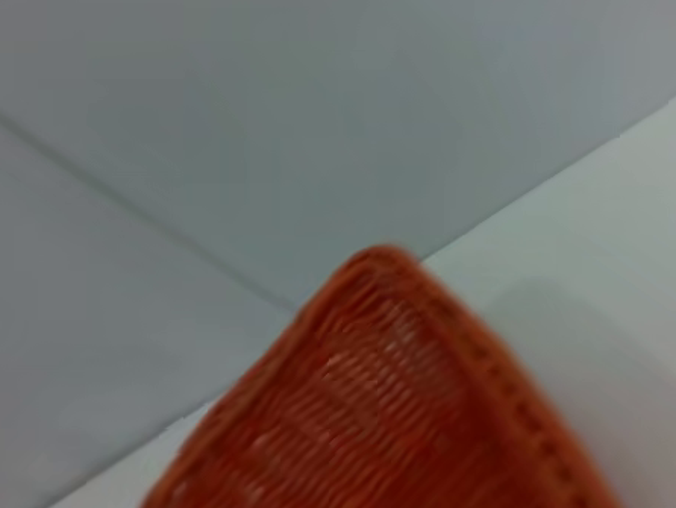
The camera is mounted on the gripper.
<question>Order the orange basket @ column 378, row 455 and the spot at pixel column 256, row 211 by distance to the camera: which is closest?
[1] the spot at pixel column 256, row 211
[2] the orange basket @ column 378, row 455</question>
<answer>[2] the orange basket @ column 378, row 455</answer>
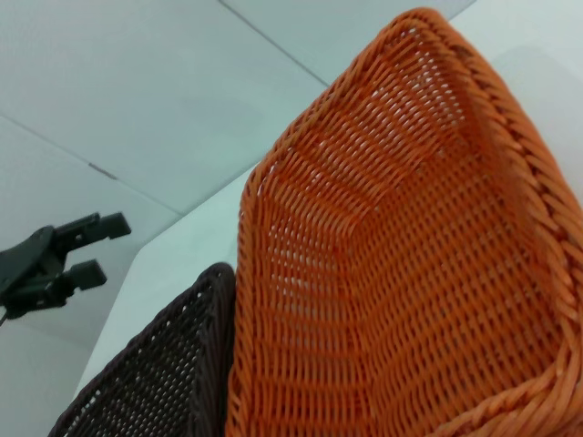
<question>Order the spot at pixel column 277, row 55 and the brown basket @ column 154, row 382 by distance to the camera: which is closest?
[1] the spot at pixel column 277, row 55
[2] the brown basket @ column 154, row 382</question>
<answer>[2] the brown basket @ column 154, row 382</answer>
